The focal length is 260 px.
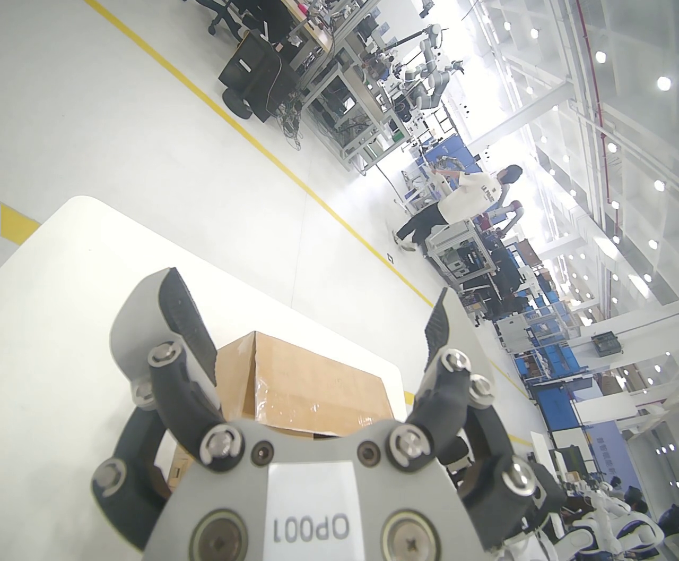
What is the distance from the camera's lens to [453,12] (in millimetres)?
4495

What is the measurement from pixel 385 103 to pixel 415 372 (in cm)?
332.3

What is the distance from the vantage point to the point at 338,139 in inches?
142.66

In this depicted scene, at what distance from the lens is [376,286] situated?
2.594 metres

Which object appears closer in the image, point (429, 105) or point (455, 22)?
point (429, 105)

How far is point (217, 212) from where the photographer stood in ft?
4.666

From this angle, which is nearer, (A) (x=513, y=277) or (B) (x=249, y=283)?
(B) (x=249, y=283)

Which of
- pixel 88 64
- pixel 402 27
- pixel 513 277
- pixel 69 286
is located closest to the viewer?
pixel 69 286

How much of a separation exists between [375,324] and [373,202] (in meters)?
2.097

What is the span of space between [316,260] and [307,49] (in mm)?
1875

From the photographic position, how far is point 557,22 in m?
3.872

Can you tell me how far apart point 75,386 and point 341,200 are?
2.759 meters

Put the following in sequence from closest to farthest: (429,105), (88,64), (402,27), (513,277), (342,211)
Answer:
1. (88,64)
2. (342,211)
3. (429,105)
4. (402,27)
5. (513,277)

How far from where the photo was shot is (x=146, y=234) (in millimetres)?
449

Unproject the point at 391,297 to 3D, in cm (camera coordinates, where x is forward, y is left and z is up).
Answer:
(273.6, -74.4, -22.7)

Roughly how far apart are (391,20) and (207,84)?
4162 millimetres

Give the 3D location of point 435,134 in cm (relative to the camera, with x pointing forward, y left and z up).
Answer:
(608.2, -277.2, 347.9)

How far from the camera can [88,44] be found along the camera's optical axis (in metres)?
1.172

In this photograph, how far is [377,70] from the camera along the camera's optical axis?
10.287 feet

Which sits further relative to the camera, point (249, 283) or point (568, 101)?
point (568, 101)

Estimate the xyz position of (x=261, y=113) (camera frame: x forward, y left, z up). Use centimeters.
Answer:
(216.5, 52.9, 141.0)

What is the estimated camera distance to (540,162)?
6228 millimetres

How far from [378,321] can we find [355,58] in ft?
9.750
